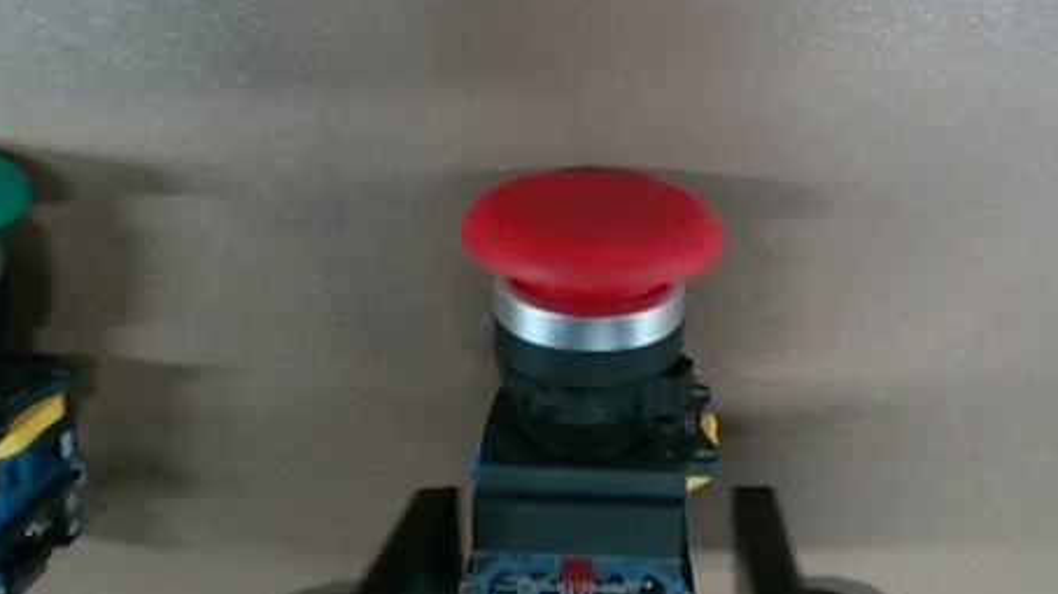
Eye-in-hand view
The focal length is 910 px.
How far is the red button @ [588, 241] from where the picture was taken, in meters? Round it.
0.13 meters.

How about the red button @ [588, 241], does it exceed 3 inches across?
No.

